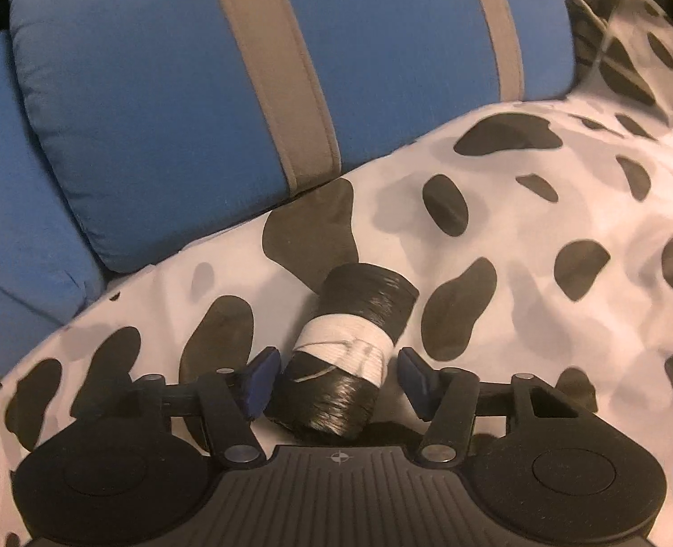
Estimate the camera's range to the cow-print duvet located at (499, 213).
A) 410 mm B) 136 mm C) 284 mm D) 197 mm
D
quick check: the spot at (144, 469) or the black roll located at (360, 338) closer to cam?
A) the spot at (144, 469) B) the black roll located at (360, 338)
A
which is deeper the spot at (178, 353) or the spot at (382, 67)
A) the spot at (382, 67) B) the spot at (178, 353)
A
Report the depth value at the spot at (430, 312).
A) 175 mm B) 282 mm
A
The spot at (237, 89) — depth?
A) 194 mm B) 73 mm C) 119 mm D) 317 mm
A
Range to the spot at (328, 144)?
A) 458 mm B) 236 mm C) 887 mm
B
